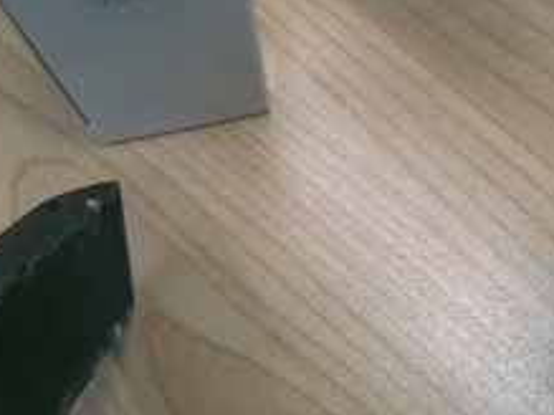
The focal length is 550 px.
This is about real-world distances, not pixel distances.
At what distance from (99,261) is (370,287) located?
0.153 ft

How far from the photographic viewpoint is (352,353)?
9.6cm

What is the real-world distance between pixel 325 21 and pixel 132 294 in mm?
73

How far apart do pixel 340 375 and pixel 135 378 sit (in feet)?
0.115

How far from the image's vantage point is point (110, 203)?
83mm

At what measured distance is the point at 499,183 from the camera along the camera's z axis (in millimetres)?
105

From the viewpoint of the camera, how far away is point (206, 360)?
0.099 metres

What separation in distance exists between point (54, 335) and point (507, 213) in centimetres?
7.9

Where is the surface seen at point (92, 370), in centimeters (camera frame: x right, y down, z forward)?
(-2.5, 2.2, 8.0)

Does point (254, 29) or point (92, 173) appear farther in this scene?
point (92, 173)

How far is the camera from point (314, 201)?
0.108 m

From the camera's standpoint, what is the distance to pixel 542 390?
9.0 centimetres

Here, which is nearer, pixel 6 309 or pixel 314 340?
pixel 6 309

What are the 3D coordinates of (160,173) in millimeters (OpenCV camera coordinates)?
(-23, -7, 114)

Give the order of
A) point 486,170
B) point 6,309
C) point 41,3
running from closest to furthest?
1. point 6,309
2. point 41,3
3. point 486,170

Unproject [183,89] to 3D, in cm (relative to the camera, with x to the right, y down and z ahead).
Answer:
(-1.7, -2.2, 10.6)

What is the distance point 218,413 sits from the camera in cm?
9.5

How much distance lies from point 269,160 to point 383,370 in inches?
1.82

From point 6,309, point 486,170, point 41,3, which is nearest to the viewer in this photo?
point 6,309

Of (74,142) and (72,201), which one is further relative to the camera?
(74,142)

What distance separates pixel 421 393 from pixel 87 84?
0.259 ft

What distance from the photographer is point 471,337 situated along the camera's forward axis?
0.311ft

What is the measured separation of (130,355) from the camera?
10.1 centimetres
